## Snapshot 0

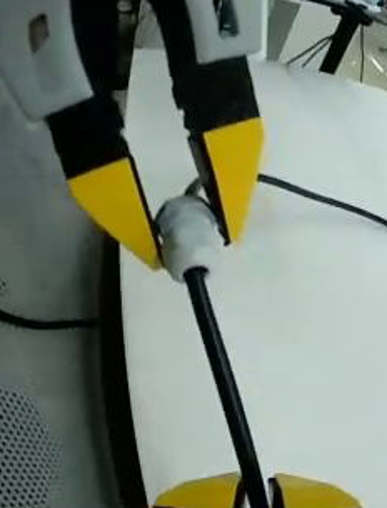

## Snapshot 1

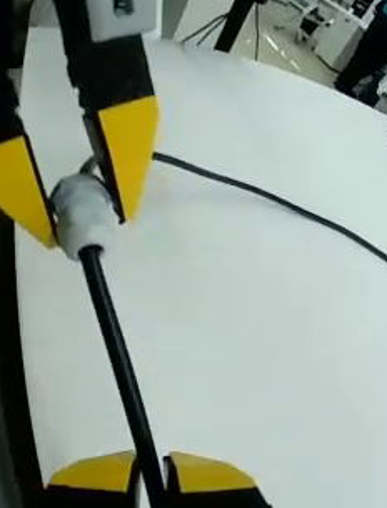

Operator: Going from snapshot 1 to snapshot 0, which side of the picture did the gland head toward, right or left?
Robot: right
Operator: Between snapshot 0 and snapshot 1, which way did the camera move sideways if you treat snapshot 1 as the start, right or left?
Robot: left
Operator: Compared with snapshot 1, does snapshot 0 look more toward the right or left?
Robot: left
